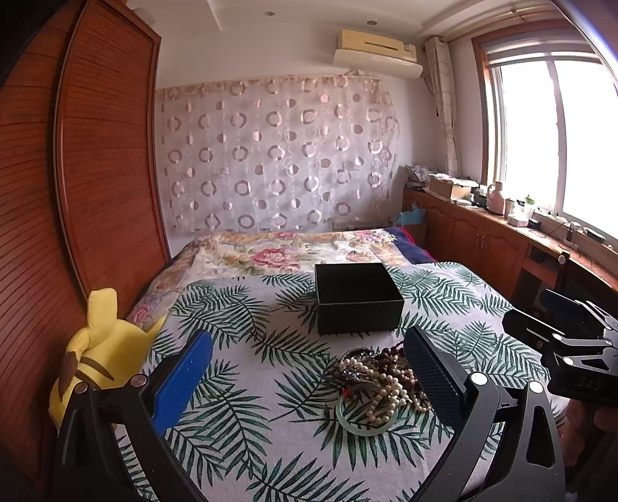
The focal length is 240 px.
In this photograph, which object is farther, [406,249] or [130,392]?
[406,249]

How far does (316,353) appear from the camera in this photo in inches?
12.26

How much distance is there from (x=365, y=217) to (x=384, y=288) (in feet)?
6.50

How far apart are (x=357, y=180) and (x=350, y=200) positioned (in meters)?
0.20

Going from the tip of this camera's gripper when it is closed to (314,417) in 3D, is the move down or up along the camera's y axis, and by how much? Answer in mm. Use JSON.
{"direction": "down", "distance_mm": 134}

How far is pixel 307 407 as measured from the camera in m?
0.23

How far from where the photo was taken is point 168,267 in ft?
3.61

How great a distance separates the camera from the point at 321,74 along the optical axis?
168.6cm

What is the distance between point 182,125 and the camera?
1686 mm

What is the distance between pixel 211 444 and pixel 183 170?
225.4 centimetres

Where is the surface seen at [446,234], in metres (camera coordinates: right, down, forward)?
(1.103, -0.223, 1.663)

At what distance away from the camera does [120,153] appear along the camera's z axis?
71.7cm

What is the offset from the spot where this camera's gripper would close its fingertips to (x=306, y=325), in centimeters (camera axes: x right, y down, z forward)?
(-0.4, 6.3, 23.4)

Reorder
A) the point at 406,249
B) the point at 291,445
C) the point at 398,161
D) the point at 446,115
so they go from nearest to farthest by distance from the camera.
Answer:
the point at 291,445, the point at 406,249, the point at 446,115, the point at 398,161

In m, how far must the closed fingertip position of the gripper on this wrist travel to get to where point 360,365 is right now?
0.16

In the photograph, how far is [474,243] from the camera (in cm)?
136.7

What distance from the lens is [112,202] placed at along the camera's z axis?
0.72 meters

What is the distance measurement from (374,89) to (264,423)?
2502mm

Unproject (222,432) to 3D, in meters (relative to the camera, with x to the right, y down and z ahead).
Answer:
(-0.092, 0.182, 0.195)

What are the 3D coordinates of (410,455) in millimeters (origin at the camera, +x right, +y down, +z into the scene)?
(102, 194, 163)

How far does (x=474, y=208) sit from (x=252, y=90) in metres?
2.09

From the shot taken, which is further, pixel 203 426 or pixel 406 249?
pixel 406 249

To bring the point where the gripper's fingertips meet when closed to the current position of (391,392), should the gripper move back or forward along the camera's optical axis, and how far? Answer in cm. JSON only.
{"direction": "forward", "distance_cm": 9.5}

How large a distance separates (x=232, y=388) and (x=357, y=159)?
218.9 centimetres

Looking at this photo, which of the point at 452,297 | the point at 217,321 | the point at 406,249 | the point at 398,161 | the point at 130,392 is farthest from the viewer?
the point at 398,161

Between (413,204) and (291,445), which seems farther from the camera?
(413,204)

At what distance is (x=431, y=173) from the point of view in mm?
1887
